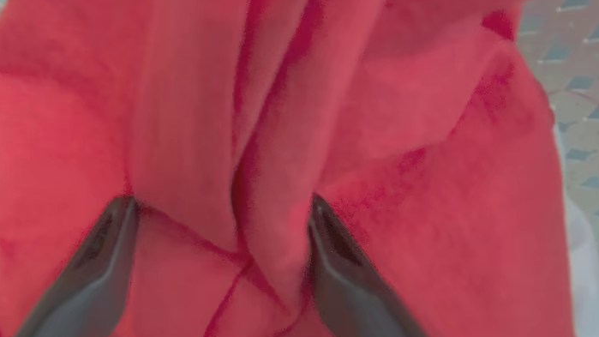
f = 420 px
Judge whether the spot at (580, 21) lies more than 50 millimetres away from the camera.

Yes.

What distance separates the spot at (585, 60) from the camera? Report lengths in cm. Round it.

13 centimetres.

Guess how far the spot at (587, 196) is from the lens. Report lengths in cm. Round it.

15 centimetres.

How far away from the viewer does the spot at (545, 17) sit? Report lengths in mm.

129 millimetres.

